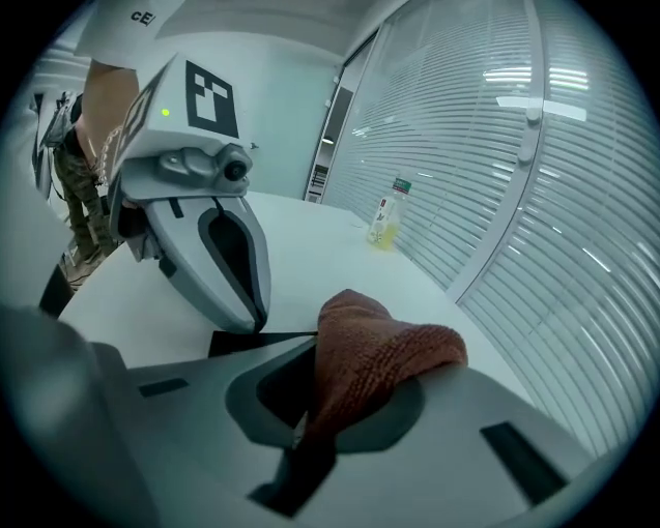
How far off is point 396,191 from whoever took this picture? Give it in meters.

0.345 meters

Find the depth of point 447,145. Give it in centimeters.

31.2 centimeters

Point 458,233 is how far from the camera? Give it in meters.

0.311 meters

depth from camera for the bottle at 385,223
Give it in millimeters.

377 millimeters

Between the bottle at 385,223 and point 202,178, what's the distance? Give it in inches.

14.8 inches

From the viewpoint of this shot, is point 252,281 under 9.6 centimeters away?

no

